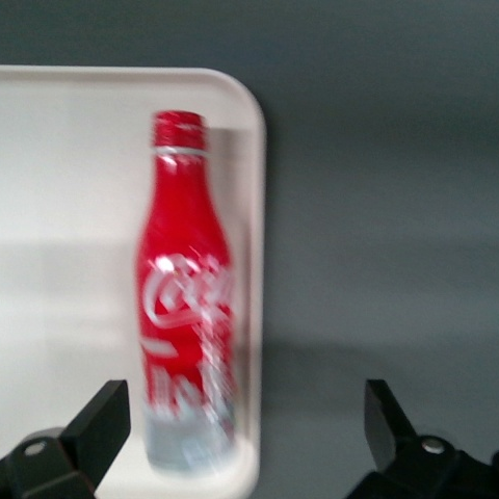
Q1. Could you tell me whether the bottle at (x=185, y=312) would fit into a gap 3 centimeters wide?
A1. No.

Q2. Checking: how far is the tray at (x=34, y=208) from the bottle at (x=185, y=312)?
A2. Approx. 12.6 centimeters.

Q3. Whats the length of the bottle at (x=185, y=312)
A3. Approx. 19.2 centimeters.

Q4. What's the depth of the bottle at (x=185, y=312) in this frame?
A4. Approx. 20.1 centimeters.

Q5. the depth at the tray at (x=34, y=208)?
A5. Approx. 24.6 centimeters.

